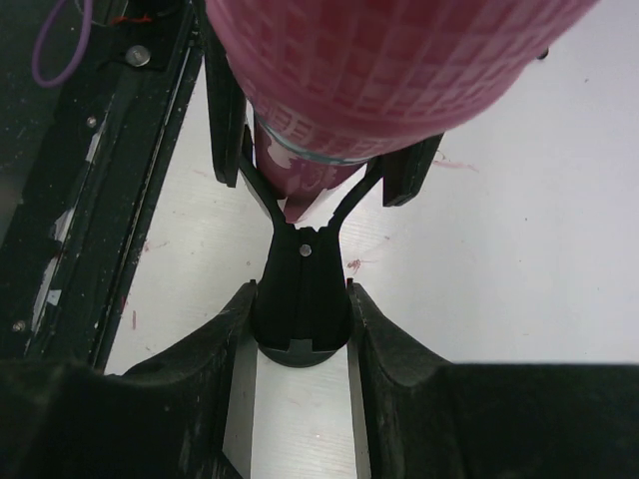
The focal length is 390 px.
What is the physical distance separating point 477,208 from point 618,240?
0.583 feet

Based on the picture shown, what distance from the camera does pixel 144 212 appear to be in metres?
0.442

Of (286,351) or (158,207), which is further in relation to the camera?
(158,207)

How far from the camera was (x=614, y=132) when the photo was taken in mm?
509

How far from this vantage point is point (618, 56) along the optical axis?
54.0 centimetres

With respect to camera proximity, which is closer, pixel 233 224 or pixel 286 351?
pixel 286 351

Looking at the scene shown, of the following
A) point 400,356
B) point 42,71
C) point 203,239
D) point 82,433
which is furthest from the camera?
point 42,71

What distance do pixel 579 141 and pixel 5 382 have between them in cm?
60.8

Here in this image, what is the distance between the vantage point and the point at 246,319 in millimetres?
109

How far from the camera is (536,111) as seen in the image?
50.9cm

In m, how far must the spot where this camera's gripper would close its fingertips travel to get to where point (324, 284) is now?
0.029

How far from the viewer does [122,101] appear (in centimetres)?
47.1

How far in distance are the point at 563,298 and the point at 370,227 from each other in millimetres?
237

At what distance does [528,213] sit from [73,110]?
56.0 centimetres

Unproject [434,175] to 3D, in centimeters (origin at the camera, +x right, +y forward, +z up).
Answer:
(13.7, 47.5, 8.1)

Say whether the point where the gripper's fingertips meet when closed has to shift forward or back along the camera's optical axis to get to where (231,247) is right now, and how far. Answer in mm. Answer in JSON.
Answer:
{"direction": "forward", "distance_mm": 287}

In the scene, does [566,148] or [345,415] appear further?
[566,148]

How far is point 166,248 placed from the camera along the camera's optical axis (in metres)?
0.431

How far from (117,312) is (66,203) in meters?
0.139

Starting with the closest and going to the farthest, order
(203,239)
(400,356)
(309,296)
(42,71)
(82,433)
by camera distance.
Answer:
(82,433) → (400,356) → (309,296) → (203,239) → (42,71)

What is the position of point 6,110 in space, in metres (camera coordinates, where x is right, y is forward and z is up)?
(-0.372, 0.457, 0.155)

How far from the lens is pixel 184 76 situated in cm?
49.1

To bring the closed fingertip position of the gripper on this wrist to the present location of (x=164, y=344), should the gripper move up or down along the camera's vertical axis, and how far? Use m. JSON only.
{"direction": "down", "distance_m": 0.088}

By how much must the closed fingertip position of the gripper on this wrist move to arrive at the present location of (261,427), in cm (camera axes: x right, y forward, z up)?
(-5.6, 24.4, -16.8)

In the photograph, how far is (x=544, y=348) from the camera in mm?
432

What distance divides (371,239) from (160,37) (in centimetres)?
37.0

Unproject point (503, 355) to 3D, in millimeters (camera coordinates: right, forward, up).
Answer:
(199, 427, -125)
